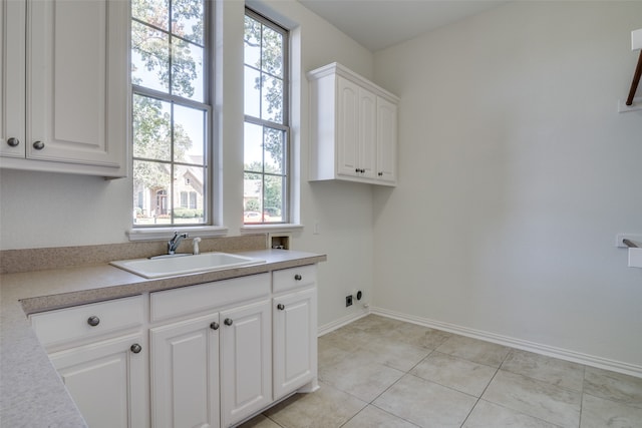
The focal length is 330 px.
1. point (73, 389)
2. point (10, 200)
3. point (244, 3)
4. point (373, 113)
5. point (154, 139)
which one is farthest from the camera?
point (373, 113)

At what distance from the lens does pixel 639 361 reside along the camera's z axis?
233 centimetres

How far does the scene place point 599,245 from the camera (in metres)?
2.46

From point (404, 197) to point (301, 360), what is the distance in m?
2.06

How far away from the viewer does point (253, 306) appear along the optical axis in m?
1.72

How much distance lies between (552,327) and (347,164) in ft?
6.94

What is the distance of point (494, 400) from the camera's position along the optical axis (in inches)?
79.7

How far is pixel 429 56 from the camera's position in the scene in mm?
3285

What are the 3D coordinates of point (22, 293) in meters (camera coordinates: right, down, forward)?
(-1.00, 0.27, 1.11)

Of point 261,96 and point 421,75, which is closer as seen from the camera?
point 261,96

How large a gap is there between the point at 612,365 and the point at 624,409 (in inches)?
23.0

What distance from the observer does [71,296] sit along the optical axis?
3.71ft

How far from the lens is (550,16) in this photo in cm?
264

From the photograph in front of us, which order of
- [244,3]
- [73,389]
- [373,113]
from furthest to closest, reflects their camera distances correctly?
1. [373,113]
2. [244,3]
3. [73,389]

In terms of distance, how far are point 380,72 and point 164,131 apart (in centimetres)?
251

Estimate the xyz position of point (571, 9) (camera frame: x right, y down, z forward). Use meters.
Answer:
(1.93, -1.58, 2.55)

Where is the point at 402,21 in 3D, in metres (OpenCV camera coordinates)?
(0.76, -1.80, 3.09)

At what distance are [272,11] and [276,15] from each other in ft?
0.20

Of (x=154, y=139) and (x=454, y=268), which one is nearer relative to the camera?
(x=154, y=139)

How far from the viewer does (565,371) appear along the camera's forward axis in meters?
2.39

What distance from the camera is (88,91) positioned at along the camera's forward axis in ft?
4.66

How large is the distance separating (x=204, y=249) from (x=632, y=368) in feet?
10.1

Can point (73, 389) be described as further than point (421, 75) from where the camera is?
No
